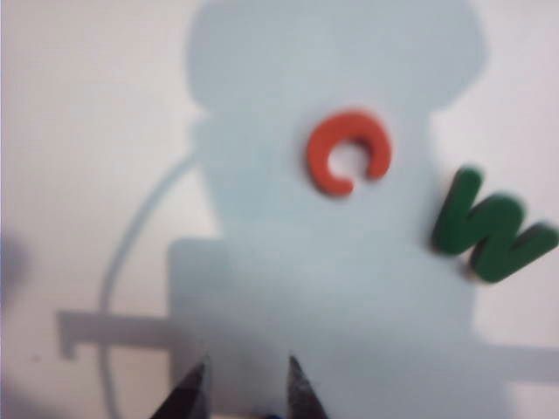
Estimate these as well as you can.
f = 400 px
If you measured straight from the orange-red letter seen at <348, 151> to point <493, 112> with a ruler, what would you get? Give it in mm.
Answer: 40 mm
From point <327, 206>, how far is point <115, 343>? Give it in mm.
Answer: 88 mm
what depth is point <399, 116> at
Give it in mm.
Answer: 111 mm
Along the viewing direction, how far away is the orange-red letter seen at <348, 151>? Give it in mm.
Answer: 114 mm
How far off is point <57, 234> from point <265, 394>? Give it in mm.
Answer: 88 mm
